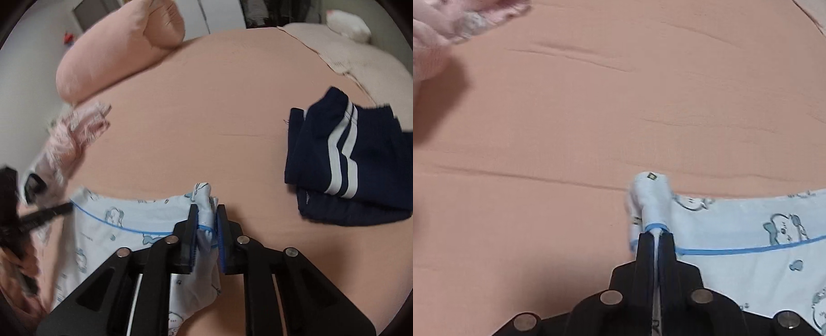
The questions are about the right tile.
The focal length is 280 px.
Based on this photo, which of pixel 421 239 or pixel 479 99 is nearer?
pixel 421 239

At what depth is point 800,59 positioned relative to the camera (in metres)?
0.341

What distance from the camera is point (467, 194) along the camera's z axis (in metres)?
0.141

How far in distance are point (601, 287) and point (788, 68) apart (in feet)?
1.152

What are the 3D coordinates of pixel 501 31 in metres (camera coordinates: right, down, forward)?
(-0.110, -0.121, 0.214)

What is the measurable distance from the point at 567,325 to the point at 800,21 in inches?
26.91

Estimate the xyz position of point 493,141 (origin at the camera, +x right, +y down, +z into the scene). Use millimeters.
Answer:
(-79, -16, 161)

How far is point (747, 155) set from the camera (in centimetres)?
20.6

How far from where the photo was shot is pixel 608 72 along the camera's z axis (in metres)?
0.214

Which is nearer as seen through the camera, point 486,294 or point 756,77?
point 486,294

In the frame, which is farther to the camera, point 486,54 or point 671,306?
point 486,54

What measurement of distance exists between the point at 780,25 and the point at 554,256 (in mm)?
507

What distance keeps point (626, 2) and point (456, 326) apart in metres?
0.333

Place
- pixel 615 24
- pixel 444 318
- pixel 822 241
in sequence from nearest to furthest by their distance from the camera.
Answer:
pixel 444 318, pixel 822 241, pixel 615 24

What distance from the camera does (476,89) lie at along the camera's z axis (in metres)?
0.177

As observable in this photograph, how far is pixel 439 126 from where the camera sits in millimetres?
156

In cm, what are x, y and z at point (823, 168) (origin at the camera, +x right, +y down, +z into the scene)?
(20.3, 0.0, 22.6)

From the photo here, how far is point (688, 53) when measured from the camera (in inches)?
10.00

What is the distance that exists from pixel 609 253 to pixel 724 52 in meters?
0.250

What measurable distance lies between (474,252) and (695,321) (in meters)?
0.114

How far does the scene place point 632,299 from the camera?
7.7 centimetres

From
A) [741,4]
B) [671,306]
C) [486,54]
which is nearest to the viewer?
[671,306]

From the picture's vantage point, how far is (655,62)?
0.234m
